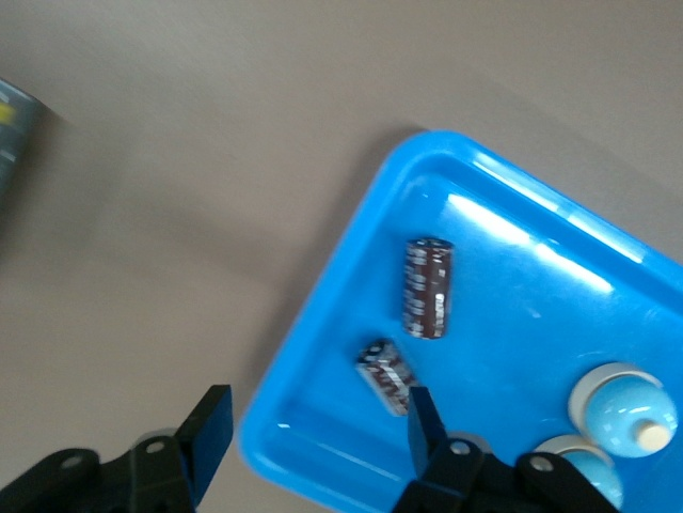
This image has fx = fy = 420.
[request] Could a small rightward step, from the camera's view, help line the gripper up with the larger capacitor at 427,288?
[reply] yes
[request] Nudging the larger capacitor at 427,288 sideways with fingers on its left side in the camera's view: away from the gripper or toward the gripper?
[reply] away from the gripper
